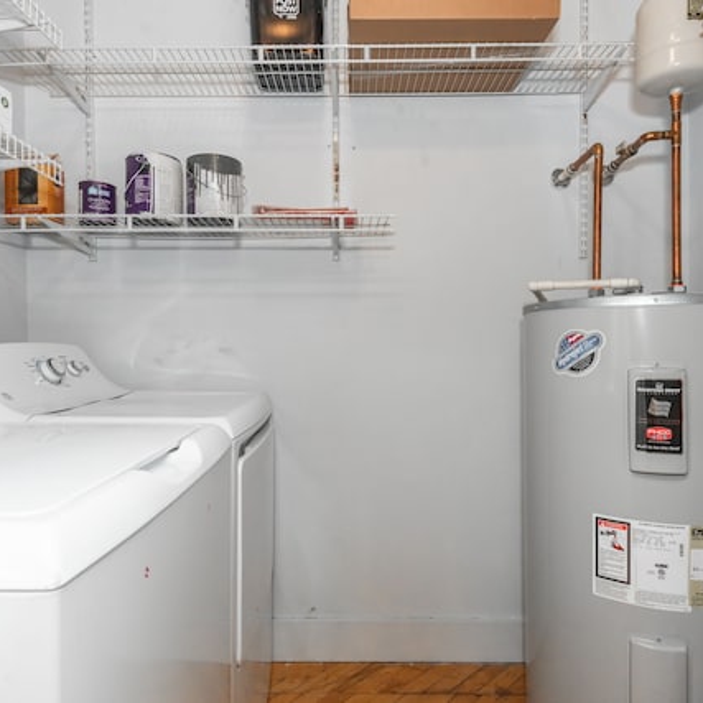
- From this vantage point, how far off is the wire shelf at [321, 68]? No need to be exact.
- About 1.6 m.
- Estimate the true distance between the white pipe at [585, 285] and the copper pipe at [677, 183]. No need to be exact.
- About 0.3 m.
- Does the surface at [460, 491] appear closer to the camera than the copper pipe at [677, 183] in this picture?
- Nope.
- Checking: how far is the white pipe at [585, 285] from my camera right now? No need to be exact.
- About 1.4 m.
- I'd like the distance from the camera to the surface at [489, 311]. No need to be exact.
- About 1.7 m.
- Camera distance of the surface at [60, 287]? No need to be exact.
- About 1.7 m.
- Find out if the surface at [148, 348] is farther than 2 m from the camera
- Nope.
